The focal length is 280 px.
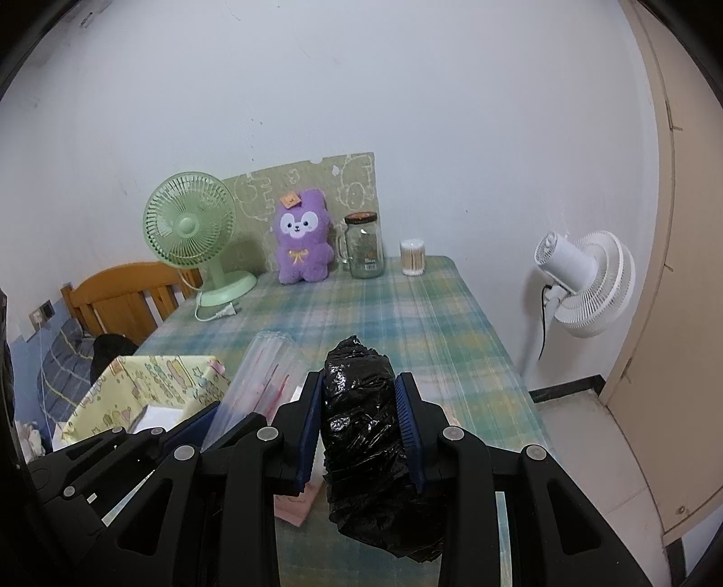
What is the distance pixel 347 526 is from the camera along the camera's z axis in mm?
93

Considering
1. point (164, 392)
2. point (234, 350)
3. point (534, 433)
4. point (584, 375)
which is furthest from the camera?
point (584, 375)

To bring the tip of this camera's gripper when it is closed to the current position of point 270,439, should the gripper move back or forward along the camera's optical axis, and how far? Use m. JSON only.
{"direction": "back", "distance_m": 0.055}

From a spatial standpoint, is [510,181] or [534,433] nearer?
[534,433]

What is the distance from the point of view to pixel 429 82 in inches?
19.03

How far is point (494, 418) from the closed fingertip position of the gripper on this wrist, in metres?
0.22

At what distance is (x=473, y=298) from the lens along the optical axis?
1.620ft

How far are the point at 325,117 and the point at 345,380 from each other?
0.65m

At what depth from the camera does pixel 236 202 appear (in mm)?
652

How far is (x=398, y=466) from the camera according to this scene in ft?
0.32

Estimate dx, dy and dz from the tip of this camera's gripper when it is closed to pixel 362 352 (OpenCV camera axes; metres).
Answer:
(0.000, -0.017, 0.001)

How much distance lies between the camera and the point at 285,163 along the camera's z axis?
603 mm

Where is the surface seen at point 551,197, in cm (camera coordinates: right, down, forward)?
(54.2, -32.0, 59.9)

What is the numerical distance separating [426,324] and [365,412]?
13.74 inches

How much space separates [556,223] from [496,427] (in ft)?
2.25

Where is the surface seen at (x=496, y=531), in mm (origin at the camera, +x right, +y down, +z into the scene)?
(29, 47, 40)

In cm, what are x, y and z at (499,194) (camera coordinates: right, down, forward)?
(36.5, -30.3, 61.6)

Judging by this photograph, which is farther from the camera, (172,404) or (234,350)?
(234,350)

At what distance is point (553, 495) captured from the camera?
1.93 inches

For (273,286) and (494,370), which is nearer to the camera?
(494,370)

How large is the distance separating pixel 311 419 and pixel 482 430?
24.0 centimetres

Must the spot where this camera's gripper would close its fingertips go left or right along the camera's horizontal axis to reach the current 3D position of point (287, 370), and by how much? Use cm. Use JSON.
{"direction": "left", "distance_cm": 4.7}

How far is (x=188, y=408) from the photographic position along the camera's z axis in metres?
0.20

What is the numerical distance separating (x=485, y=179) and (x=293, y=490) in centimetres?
74.1

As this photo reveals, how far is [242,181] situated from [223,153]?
102 millimetres

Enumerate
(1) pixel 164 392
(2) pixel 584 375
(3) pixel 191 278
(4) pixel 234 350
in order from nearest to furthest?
(1) pixel 164 392 → (4) pixel 234 350 → (3) pixel 191 278 → (2) pixel 584 375

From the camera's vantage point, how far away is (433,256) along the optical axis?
0.70 metres
